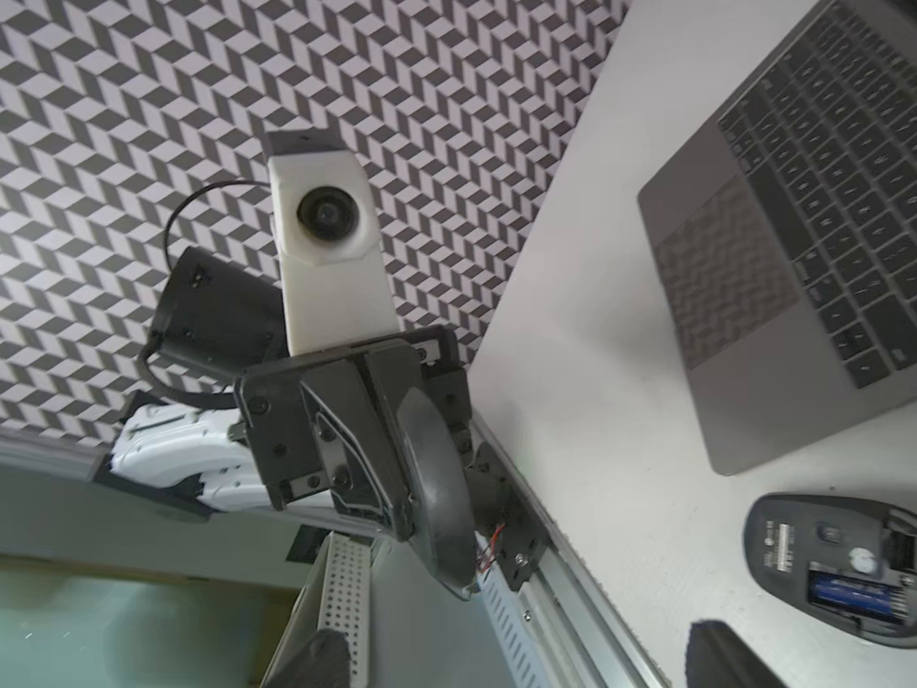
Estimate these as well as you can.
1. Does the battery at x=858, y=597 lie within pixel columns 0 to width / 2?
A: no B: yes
A
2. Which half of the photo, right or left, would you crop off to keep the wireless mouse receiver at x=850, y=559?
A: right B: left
B
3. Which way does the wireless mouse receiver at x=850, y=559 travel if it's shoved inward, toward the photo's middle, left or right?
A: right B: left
B
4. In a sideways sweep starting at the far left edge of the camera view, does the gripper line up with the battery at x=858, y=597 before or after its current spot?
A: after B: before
A
